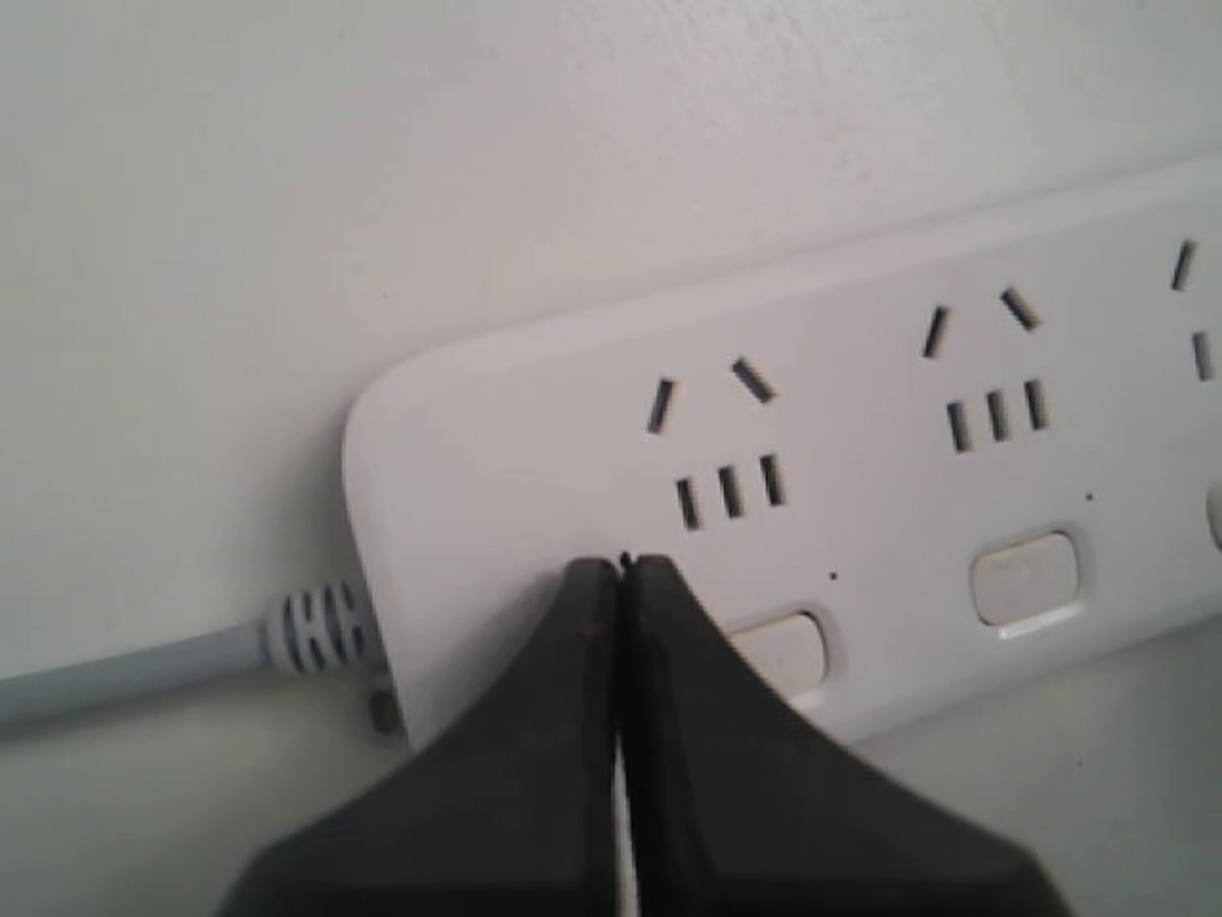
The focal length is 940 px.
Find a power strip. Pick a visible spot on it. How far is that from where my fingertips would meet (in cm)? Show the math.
Where the fingertips would meet: pixel (621, 666), depth ≈ 12.0 cm
Power strip: pixel (930, 440), depth ≈ 13.7 cm
Forward = object depth − fingertip depth = 13.7 − 12.0 = 1.7 cm
Right of the fingertips ≈ 4.5 cm
Down from the fingertips ≈ -2.8 cm
Total distance = √(forward² + right² + down²) = √(1.7² + 4.5² + (-2.8)²) = 5.6 cm
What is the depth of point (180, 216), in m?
0.135
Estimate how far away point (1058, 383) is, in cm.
14.1
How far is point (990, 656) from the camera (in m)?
0.141
